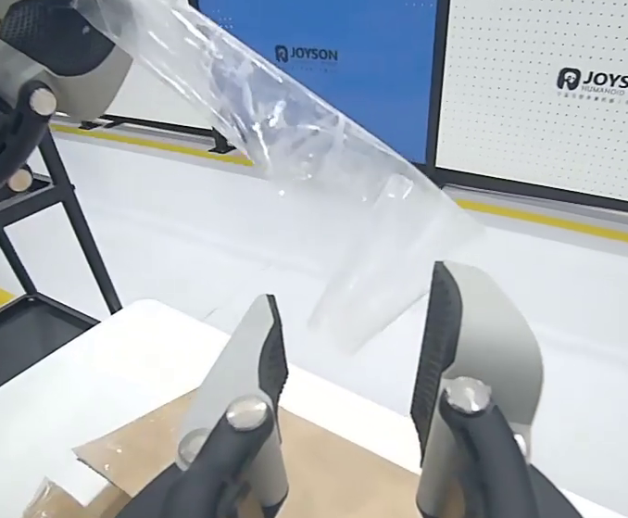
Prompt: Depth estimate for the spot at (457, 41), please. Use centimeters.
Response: 204.0 cm

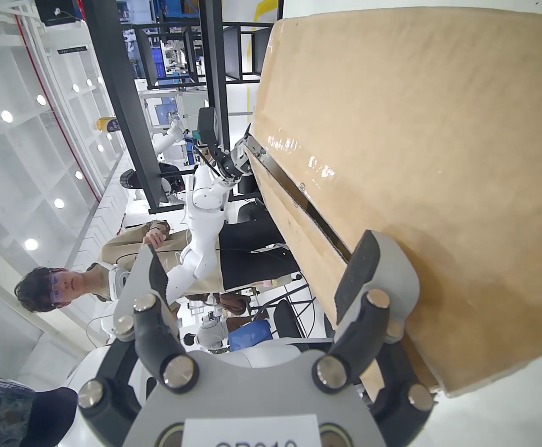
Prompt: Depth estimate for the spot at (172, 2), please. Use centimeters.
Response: 230.4 cm

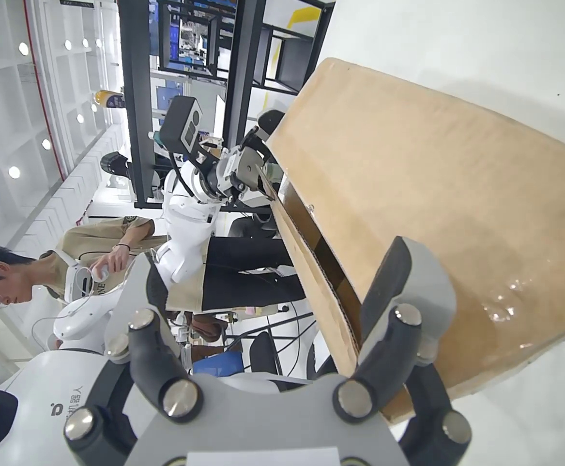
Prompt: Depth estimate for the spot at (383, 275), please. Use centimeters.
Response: 9.3 cm

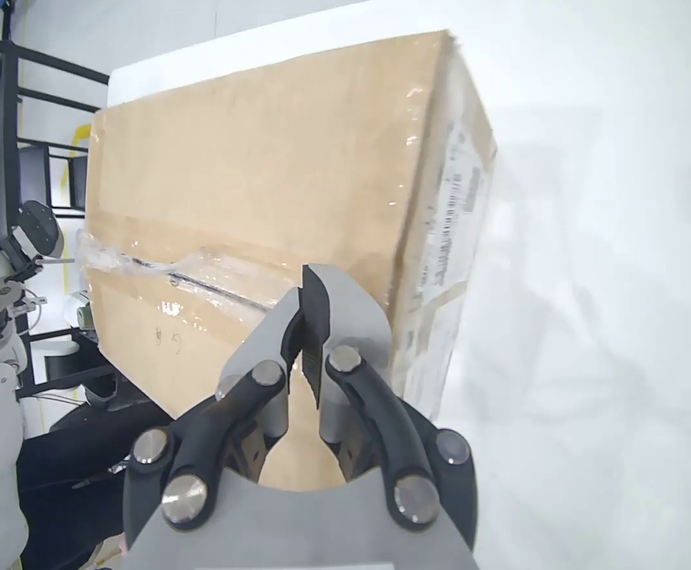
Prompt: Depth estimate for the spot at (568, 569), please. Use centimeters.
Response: 25.9 cm

